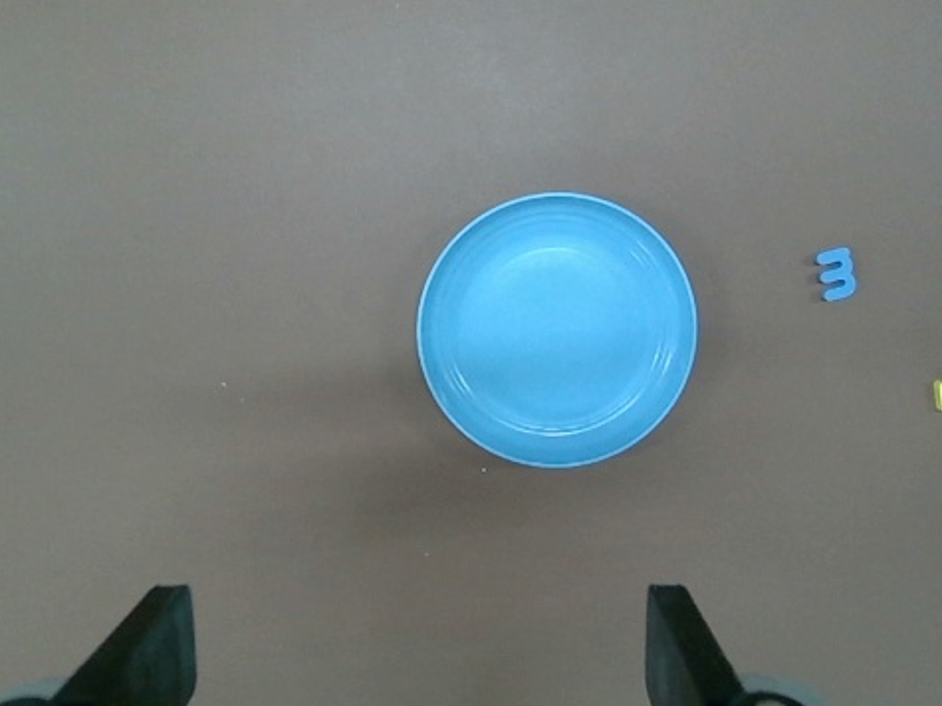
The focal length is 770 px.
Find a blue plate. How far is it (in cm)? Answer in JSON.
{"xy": [558, 312], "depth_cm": 56.0}
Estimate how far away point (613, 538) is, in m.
0.59
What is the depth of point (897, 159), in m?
0.55
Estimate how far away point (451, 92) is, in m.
0.54
